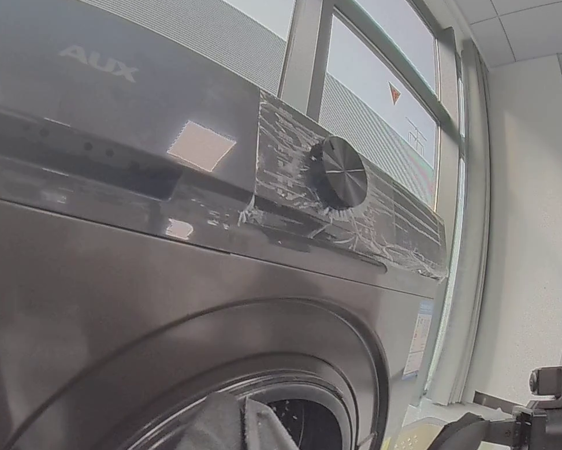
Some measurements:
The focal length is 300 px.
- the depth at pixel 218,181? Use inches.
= 6.7
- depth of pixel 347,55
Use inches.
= 54.3
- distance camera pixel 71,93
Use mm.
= 117
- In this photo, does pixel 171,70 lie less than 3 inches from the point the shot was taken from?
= no
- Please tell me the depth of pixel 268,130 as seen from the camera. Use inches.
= 8.1
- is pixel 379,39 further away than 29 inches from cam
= yes
